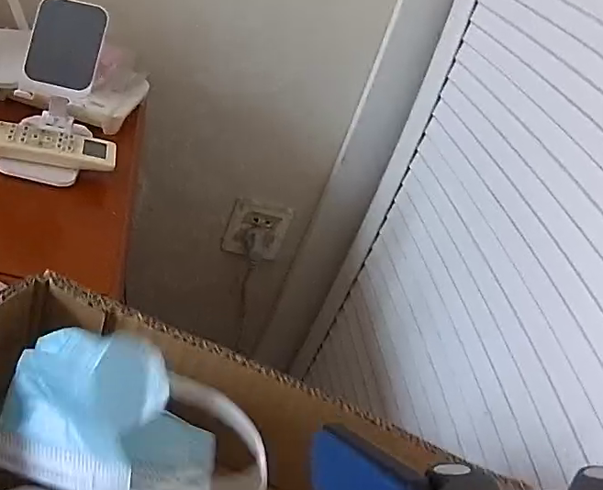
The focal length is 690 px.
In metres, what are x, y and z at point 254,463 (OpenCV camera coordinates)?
(-0.018, 0.097, 0.295)

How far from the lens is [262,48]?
812 millimetres

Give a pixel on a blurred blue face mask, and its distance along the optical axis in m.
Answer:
(93,409), 0.234 m

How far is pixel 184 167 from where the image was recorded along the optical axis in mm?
892

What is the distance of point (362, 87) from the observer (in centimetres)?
85.9

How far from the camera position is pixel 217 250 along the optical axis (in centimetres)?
97.1

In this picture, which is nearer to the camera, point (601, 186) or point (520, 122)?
point (601, 186)

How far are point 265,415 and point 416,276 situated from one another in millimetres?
516

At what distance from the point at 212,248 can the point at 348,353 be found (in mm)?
243

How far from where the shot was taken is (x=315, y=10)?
31.31 inches

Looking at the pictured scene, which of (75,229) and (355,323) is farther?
(355,323)

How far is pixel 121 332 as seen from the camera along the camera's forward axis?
0.927 ft

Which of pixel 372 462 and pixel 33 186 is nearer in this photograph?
pixel 372 462

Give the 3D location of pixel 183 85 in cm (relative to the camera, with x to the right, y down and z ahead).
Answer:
(-14.1, -19.7, 82.4)

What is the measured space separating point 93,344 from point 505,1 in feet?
1.982

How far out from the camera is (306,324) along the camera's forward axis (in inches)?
40.89

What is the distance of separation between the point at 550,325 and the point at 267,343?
596 millimetres

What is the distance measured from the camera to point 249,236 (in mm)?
964
